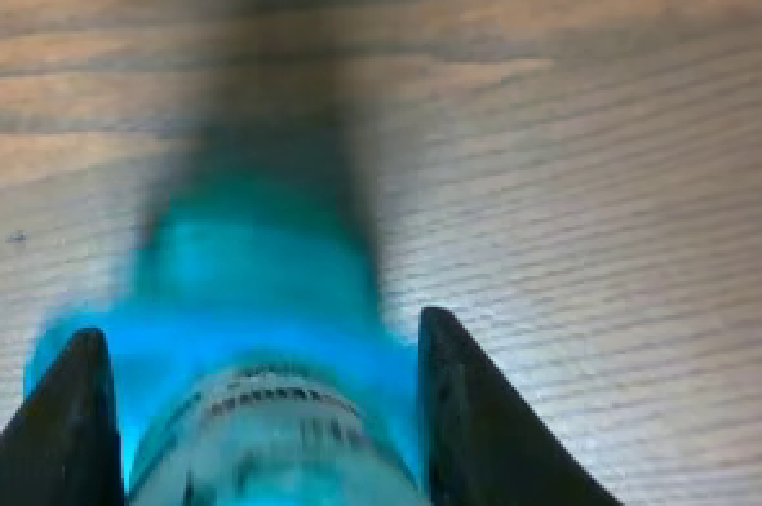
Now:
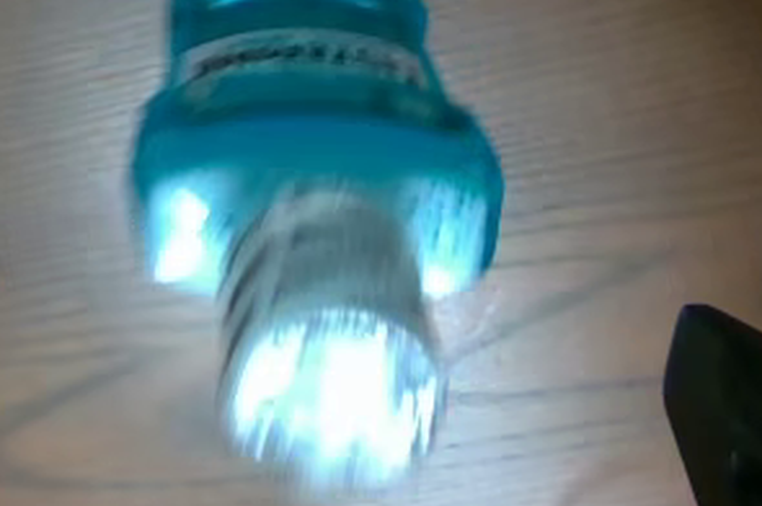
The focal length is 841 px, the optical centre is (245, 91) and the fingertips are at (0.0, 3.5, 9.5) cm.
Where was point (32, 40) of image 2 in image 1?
[3, 330]
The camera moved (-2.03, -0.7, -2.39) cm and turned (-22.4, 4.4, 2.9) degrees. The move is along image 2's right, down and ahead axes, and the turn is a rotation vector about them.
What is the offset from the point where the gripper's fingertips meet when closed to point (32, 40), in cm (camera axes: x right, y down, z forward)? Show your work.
In image 1: (3, 330)
Lens distortion: small
Without the rotation = (3, 330) rotated by (22.4, -4.4, -2.9) degrees = (-55, 10)
Parallax in x = -55 − 32 = -87 px
Pixels from centre = -55 − 245 = -300 px
Depth = (focal length × move right − pixels from centre × move ahead) / parallax = (841 × (-2.03) − (-300) × (-2.39)) / (-87) = (-1707.23 − 717) / (-87) = -2424.23 / (-87) = 27.9 cm
Right of the camera = (x − centre x) × depth / focal length = (32 − 245) × 27.9 / 841 = -7.1 cm
Down from the camera = (y − centre y) × depth / focal length = (40 − 91) × 27.9 / 841 = -1.7 cm
Offset = (right, down, depth) − fingertips = (-7.1, -1.7, 27.9) − (0.0, 3.5, 9.5) = (-7.1, -5.2, 18.4) cm
If I closed now, would that point be between the fingertips? no
